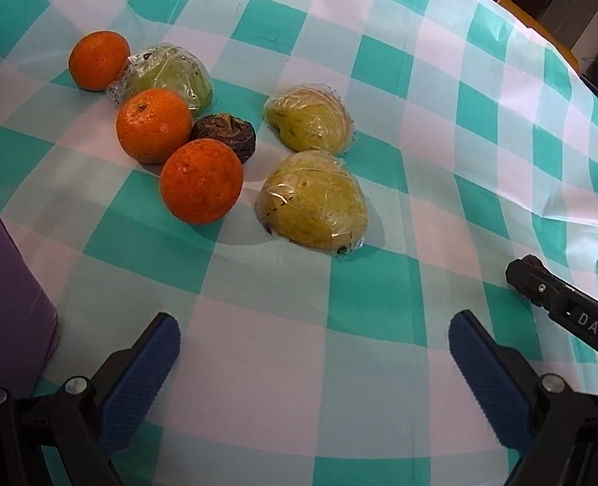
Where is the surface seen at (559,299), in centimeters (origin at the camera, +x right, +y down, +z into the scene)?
(14.1, 3.4, 13.6)

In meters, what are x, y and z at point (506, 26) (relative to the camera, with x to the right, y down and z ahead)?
(0.246, -0.257, 0.271)

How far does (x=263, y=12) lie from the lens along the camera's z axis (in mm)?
251

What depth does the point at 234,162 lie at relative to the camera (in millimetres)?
140

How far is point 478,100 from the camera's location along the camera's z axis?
0.290 meters

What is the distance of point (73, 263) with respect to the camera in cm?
11.9

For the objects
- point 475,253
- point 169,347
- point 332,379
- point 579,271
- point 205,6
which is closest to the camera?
point 169,347

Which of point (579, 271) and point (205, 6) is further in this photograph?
point (579, 271)

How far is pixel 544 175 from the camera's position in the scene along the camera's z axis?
298 millimetres

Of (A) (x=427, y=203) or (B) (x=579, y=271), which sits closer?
(A) (x=427, y=203)

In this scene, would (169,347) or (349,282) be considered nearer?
(169,347)

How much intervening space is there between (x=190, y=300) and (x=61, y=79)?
0.668 feet

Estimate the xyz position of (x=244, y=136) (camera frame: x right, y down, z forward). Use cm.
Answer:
(-3.0, -5.9, 17.4)

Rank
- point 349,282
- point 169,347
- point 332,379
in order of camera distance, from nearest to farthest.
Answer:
point 169,347 → point 332,379 → point 349,282

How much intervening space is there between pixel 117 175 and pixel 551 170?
0.427 m

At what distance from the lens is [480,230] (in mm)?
237

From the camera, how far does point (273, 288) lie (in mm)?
149

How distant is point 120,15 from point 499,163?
0.394m

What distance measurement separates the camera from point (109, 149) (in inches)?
6.32

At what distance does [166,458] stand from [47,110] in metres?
0.213

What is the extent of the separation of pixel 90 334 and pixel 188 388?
0.044 meters

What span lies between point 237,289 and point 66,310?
0.077m

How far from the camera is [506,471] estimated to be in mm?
121
